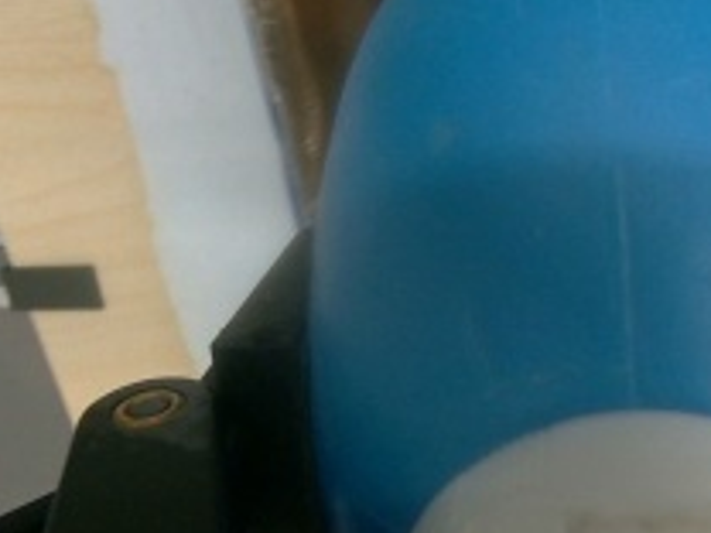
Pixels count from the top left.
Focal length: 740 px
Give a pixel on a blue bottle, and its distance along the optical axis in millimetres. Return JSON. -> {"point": [616, 206], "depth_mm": 63}
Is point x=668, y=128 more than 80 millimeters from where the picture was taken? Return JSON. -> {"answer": false}
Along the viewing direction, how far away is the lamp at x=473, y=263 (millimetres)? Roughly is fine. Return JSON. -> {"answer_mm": null}
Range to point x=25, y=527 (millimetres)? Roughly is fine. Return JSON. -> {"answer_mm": 78}
